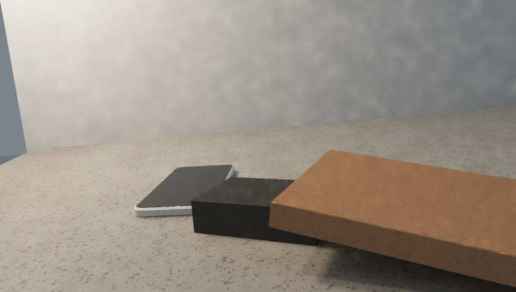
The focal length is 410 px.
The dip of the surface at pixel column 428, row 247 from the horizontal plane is 90 deg.
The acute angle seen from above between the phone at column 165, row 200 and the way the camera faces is 5 deg.
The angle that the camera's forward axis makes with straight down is 79 deg.
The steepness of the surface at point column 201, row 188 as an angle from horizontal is 0 deg.
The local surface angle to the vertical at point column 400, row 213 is 81 deg.
